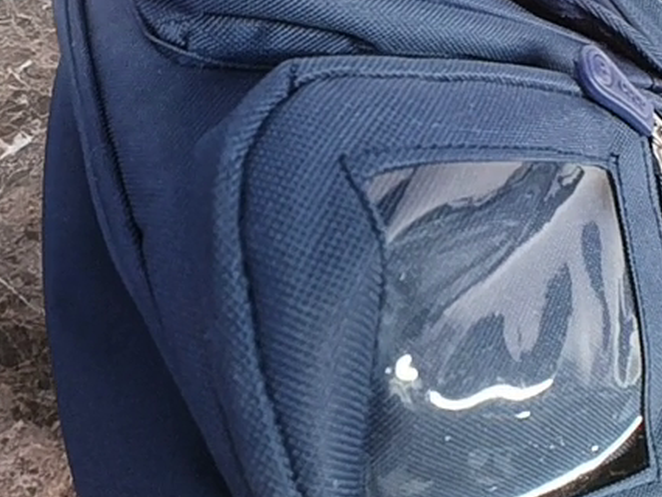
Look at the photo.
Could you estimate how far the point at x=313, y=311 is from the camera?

3.3 in

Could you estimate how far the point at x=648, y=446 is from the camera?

4.6 in

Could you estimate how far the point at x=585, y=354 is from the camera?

4.6 in

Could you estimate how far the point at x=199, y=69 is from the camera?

4.8 in

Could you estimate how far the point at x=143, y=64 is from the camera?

4.8 in

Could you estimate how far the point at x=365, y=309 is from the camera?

3.5 in

